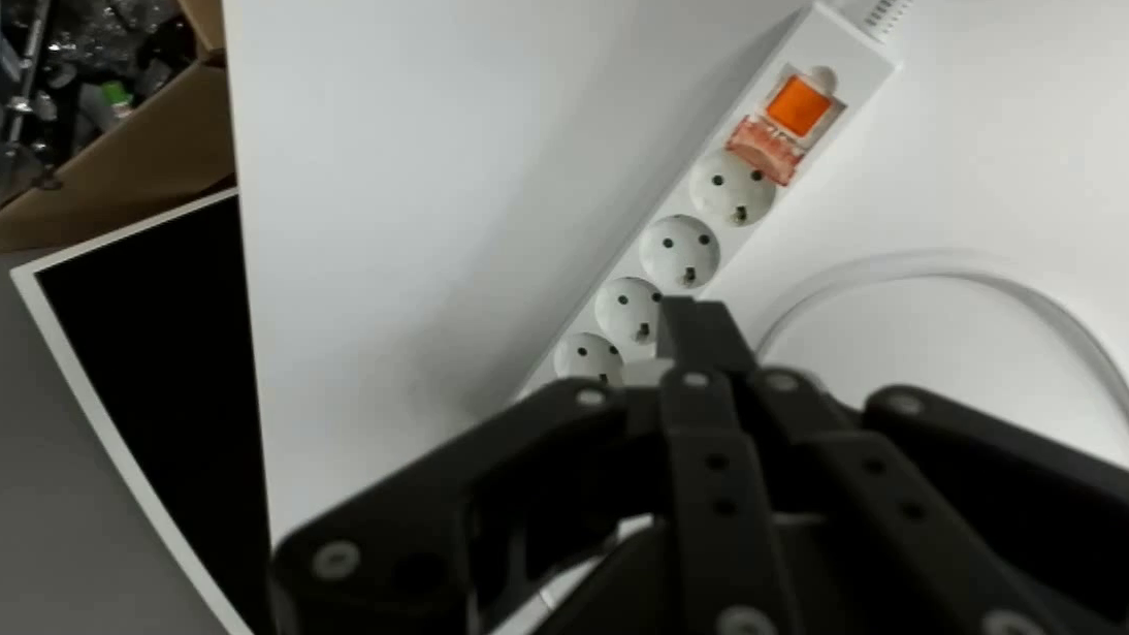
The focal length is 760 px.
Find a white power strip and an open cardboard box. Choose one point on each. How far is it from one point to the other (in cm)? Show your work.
White power strip: pixel (676, 252), depth ≈ 38.7 cm
Open cardboard box: pixel (144, 149), depth ≈ 91.9 cm
Difference in the image plane ≈ 57.9 cm
Depth difference = 91.9 − 38.7 = 53.2 cm
Total distance = √(difference in the image plane² + depth difference²) = √(57.9² + 53.2²) = 78.6 cm
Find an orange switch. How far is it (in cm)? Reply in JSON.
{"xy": [798, 106], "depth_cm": 33.6}
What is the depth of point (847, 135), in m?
0.369
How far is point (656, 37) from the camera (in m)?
0.382
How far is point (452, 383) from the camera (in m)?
0.499
